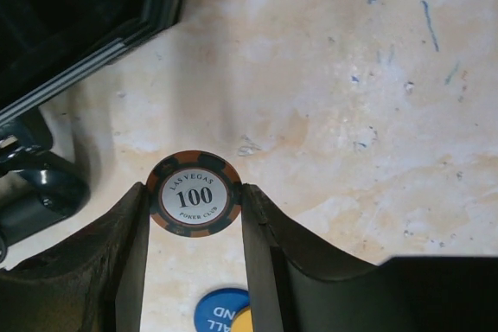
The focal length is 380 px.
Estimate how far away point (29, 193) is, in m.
0.194
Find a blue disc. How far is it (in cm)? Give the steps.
Position in the image: (221, 304)
Opposite edges: (198, 304), (233, 319)
Size in the image = sqrt((233 - 198)^2 + (319 - 304)^2) = 38 px
Real size ≈ 2.4 cm
Distance from the camera = focal length * real size / size in the image = 380 * 2.4 / 38 = 24.0 cm
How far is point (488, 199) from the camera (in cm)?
19.4
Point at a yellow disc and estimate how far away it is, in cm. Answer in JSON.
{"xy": [241, 327], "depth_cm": 23.0}
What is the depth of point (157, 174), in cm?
14.5
